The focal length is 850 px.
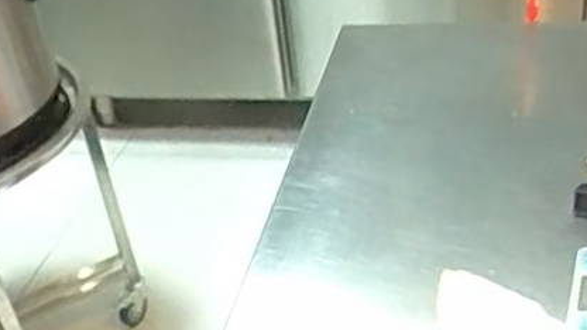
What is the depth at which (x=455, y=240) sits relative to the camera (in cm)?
70.5

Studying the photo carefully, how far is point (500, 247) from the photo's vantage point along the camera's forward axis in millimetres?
693

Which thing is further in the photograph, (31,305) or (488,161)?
(31,305)

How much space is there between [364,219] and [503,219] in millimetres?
118

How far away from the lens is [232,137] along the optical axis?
252.4 cm

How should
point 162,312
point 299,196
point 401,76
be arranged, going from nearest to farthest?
point 299,196 → point 401,76 → point 162,312

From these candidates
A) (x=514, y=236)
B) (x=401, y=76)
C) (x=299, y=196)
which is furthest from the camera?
(x=401, y=76)

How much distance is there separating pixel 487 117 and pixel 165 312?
46.44 inches

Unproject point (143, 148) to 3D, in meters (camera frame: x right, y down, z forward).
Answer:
(-0.465, -0.049, 2.611)

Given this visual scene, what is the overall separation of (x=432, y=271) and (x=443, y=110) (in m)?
0.27

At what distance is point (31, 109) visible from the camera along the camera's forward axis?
140.9 centimetres

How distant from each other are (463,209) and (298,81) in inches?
64.39

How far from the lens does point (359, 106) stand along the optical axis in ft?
2.98

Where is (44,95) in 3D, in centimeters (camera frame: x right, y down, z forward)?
(-41.7, -11.7, 141.6)

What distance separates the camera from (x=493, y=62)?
964 mm

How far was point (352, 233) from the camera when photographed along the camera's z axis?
718mm

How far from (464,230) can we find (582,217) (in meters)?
0.09

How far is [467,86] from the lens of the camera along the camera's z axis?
928 millimetres

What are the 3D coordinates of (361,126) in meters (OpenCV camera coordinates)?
(0.070, -0.040, 0.874)

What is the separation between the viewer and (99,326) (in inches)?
73.32

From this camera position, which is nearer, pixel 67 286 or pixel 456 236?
pixel 456 236

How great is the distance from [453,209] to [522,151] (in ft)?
0.35

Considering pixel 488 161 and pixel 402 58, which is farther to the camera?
pixel 402 58
